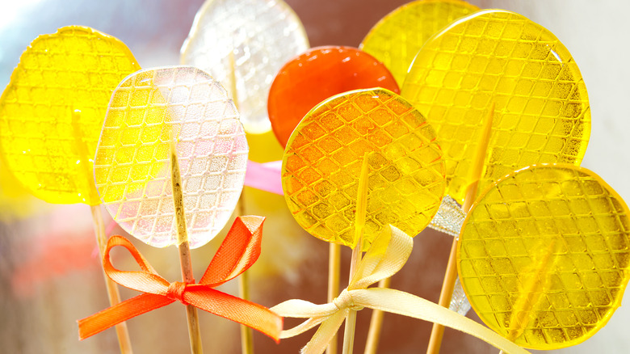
Say the depth of the white lollipop at (149, 155). [inches]
10.9 inches.
how far the ribbon at (190, 293) from the orange lollipop at (321, 83)
[inches]
3.4 inches.
How far is the amber lollipop at (504, 92) away from the white lollipop at (149, 155) (inches)?
4.7 inches.
What's the range from the camera to the amber lollipop at (504, 92) (inches)?
11.3 inches.
